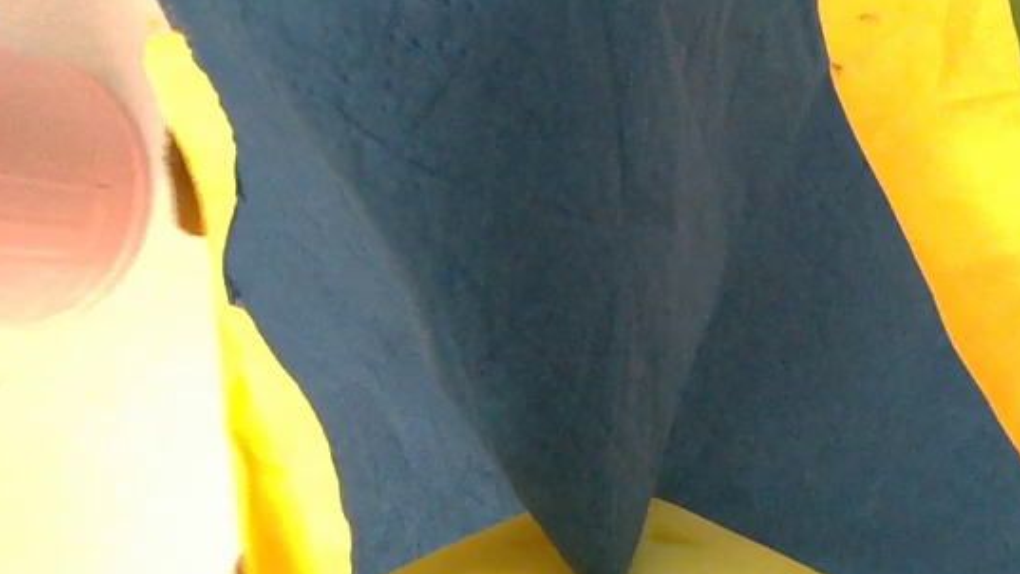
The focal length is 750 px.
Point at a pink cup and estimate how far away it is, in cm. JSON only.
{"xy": [73, 160], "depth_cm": 22.3}
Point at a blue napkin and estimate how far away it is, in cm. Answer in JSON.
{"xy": [570, 255], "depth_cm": 6.1}
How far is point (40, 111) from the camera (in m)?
0.223
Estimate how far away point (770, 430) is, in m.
0.119
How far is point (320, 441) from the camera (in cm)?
18.2
